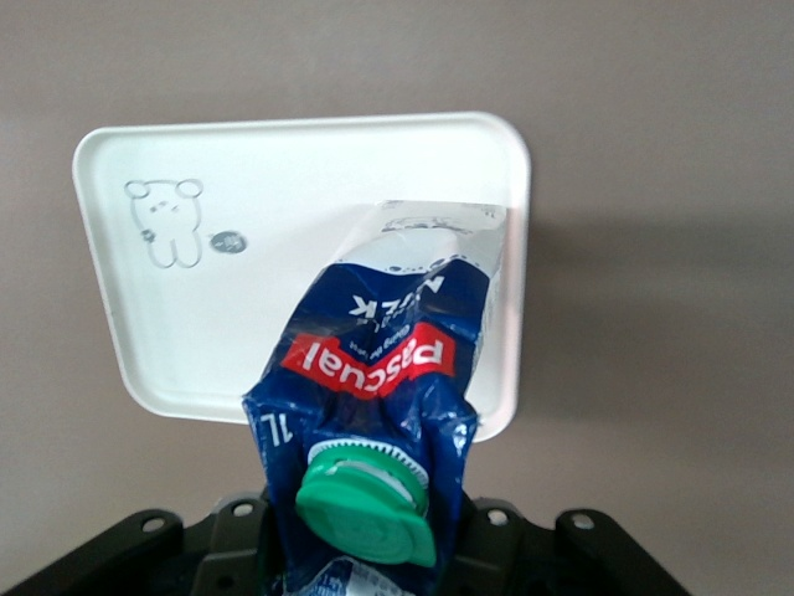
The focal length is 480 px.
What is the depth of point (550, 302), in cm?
30.8
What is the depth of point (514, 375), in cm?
32.0
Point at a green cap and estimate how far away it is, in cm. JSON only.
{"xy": [366, 504], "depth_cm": 10.5}
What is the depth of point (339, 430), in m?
0.109
